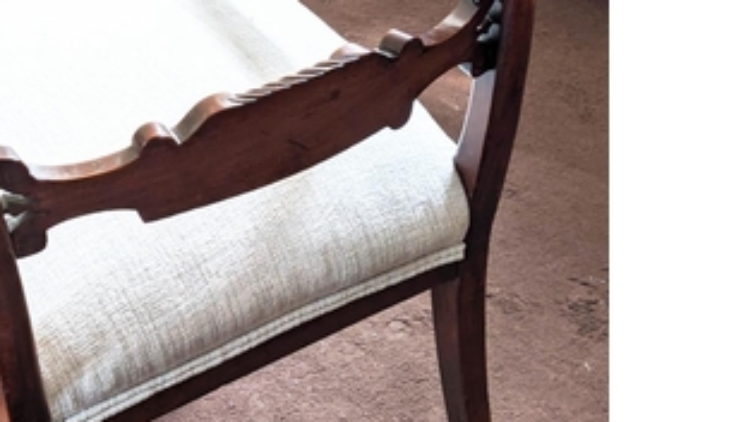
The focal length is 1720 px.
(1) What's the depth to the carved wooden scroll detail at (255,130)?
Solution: Roughly 1.17 meters.
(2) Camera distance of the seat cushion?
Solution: The camera is 1.28 meters from the seat cushion.
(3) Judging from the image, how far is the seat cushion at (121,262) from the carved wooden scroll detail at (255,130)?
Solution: That's roughly 0.17 meters.
